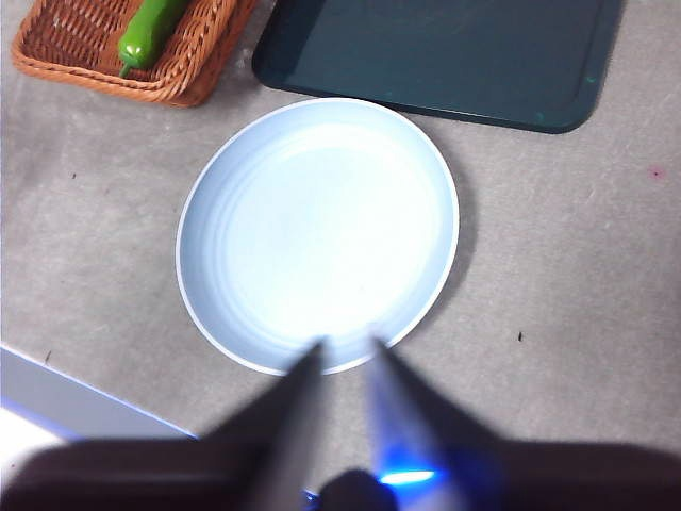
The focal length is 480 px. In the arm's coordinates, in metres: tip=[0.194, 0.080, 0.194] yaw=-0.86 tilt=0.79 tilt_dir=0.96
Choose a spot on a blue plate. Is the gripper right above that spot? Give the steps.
Blue plate: at (318, 228)
Spot straight below the gripper: (420, 419)
Gap right in the picture ≈ -0.069 m
Gap up in the picture ≈ 0.132 m
Picture right, in the arm's axes = (cos(yaw), sin(yaw)) = (cos(-0.86), sin(-0.86)) = (0.652, -0.758)
Picture up, in the arm's axes = (-sin(yaw), cos(yaw)) = (0.758, 0.652)
Move = gap right × picture right + gap up × picture up = -0.069 × (0.652, -0.758) + 0.132 × (0.758, 0.652) = (0.055, 0.138) m
Goal = tip + move = (0.194, 0.080) + (0.055, 0.138) = (0.249, 0.218) m
Length of the move = √(0.055² + 0.138²) = 0.149 m
Lined up (within 0.02 m)? 0.149 ≥ 0.02, so no
